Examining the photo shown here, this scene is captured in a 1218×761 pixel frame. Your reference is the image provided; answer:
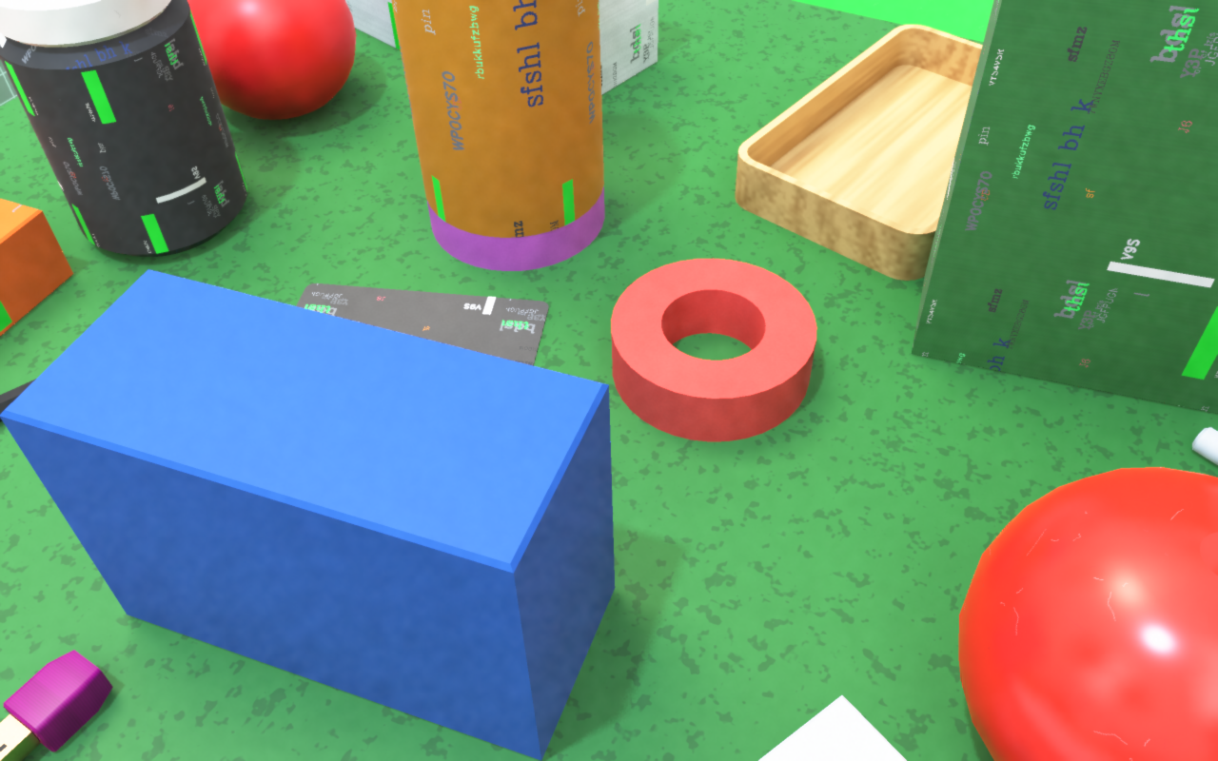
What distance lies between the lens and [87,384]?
0.750 feet

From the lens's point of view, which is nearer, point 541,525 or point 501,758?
point 541,525

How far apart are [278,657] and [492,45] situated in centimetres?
18.1

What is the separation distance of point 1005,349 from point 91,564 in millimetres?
274

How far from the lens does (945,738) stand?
253mm

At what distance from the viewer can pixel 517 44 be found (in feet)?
1.032

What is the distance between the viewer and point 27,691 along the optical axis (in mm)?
253

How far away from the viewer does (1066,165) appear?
281 millimetres

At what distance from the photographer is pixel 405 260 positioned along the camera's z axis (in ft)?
1.251

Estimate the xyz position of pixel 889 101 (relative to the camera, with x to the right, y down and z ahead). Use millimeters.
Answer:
(116, -116, 442)

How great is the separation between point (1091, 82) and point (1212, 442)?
11.4cm

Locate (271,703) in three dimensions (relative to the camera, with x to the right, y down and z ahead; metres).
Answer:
(-0.083, 0.080, 0.263)

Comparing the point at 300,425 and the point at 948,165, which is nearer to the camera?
the point at 300,425

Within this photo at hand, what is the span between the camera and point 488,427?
0.714ft

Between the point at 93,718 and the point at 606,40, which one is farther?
the point at 606,40

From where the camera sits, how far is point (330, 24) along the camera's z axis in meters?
0.416

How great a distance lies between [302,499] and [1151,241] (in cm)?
23.0
